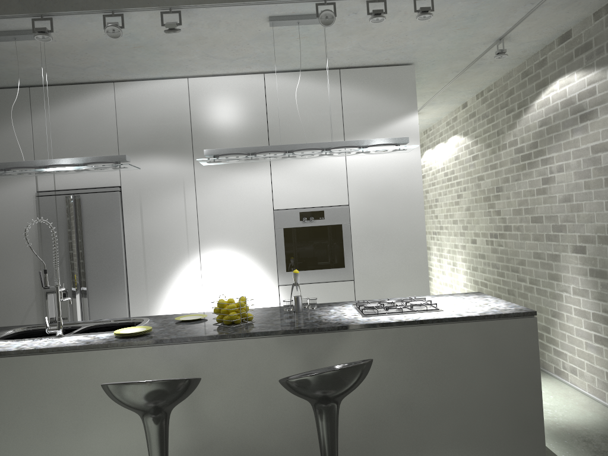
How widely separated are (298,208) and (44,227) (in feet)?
7.60

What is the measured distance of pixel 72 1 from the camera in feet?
10.9

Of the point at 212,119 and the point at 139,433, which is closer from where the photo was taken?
the point at 139,433

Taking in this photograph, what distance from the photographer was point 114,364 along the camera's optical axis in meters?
2.93

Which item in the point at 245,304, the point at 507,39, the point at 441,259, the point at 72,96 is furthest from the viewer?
the point at 441,259

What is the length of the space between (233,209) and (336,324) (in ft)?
7.01

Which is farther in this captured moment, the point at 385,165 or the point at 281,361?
the point at 385,165

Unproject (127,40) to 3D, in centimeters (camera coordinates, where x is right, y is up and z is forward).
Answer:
(-130, 137, 386)

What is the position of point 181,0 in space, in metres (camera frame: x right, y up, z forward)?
(-0.78, 1.44, 3.33)

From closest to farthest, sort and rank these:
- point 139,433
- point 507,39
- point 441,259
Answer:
point 139,433 → point 507,39 → point 441,259

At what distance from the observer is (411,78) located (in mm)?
4898

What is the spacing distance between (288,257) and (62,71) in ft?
8.27

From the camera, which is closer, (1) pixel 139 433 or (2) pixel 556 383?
(1) pixel 139 433

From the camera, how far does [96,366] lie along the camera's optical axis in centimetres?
292

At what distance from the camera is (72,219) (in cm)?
474

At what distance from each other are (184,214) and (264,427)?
2409 millimetres

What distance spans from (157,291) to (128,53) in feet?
6.79

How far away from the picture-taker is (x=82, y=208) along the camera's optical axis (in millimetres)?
4756

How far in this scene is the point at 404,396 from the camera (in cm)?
298

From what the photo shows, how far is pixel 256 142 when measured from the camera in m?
4.85

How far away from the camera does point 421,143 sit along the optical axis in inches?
354

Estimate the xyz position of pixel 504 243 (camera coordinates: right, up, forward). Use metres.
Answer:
(2.22, -0.17, 5.82)

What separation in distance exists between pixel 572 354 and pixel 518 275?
113cm
